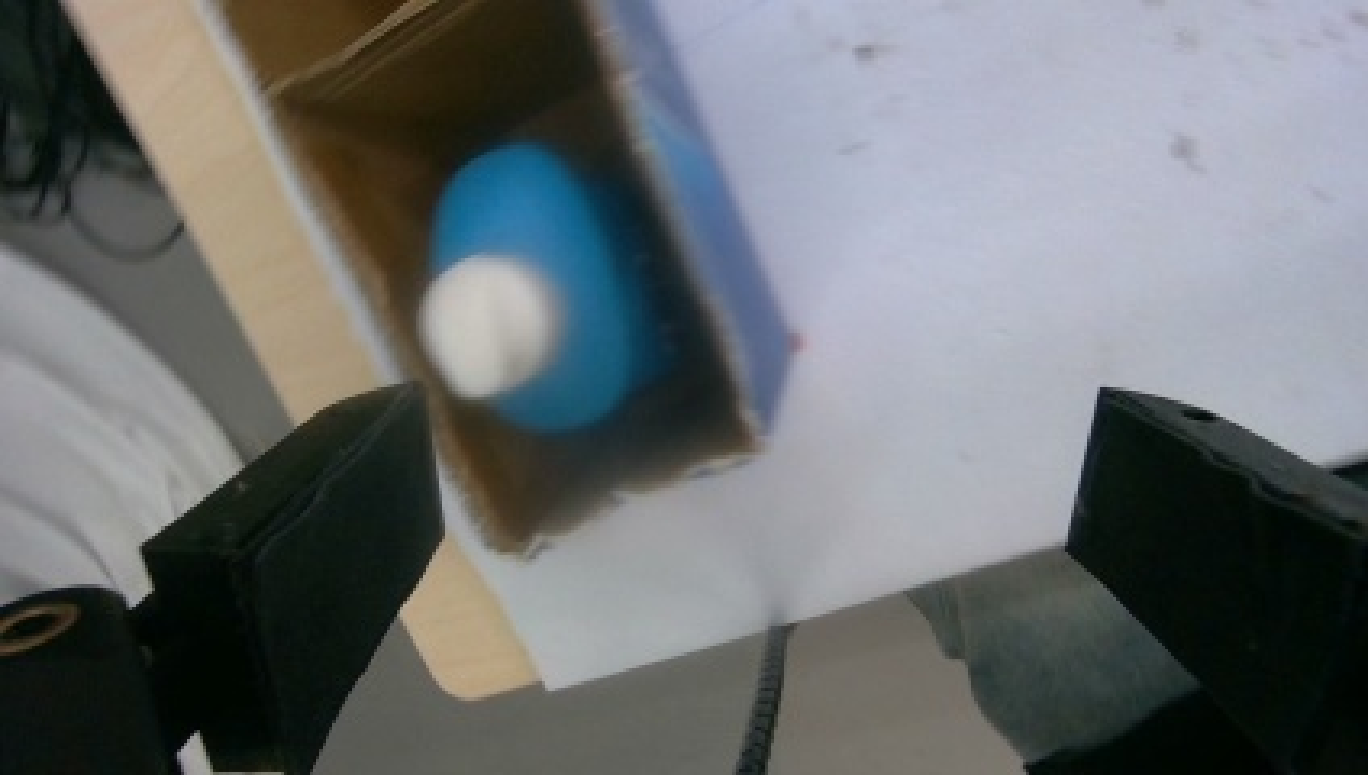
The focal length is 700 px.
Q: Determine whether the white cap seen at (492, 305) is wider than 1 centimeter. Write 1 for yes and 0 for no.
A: 1
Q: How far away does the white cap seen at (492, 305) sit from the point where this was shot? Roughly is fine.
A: Approx. 16 centimeters
